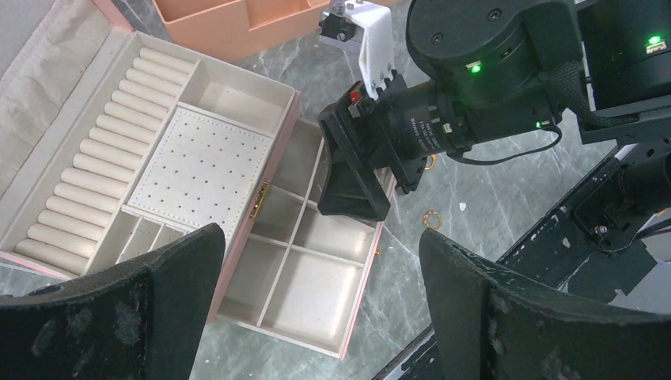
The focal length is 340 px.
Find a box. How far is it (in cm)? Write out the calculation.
Pixel: (180, 150)
Edge pixels: (42, 139), (378, 237)
Span in the image = √((378 − 42)² + (237 − 139)²) = 350 px
Real span ≈ 31.6 cm
Depth = focal length × real span / span in the image = 340 × 31.6 / 350 = 30.7 cm
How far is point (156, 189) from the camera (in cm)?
29.6
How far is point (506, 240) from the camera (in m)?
0.402
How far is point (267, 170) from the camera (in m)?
0.324
